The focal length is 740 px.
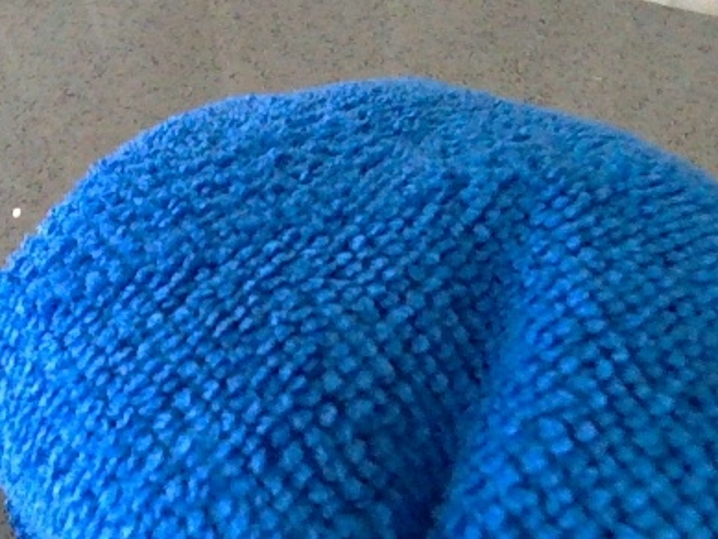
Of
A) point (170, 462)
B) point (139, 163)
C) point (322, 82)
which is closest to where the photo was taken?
point (170, 462)

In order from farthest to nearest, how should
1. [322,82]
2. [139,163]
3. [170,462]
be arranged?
[322,82]
[139,163]
[170,462]

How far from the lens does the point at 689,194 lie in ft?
0.26

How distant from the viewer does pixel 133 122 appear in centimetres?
41.6

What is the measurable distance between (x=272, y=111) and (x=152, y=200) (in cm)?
2.0

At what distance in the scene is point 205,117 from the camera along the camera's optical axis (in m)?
0.09

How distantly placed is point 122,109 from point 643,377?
16.01 inches

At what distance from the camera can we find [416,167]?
8.1 centimetres

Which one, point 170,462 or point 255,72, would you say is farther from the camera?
point 255,72

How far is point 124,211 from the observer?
76mm

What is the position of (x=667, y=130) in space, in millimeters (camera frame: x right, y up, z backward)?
(158, 72, -403)

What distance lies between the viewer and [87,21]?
0.47 metres

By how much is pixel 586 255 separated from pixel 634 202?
10 millimetres

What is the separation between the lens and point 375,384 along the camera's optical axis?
64mm

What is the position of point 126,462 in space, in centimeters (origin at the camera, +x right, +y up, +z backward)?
(-2.0, -1.7, -6.2)

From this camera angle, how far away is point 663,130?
1.323ft

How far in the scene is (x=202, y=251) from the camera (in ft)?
0.24

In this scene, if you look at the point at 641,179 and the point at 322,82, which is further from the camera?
the point at 322,82

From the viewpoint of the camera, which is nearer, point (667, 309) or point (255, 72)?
point (667, 309)

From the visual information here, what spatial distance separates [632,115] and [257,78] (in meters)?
0.21

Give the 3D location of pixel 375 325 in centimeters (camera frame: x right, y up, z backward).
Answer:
(0.1, -0.5, -6.7)
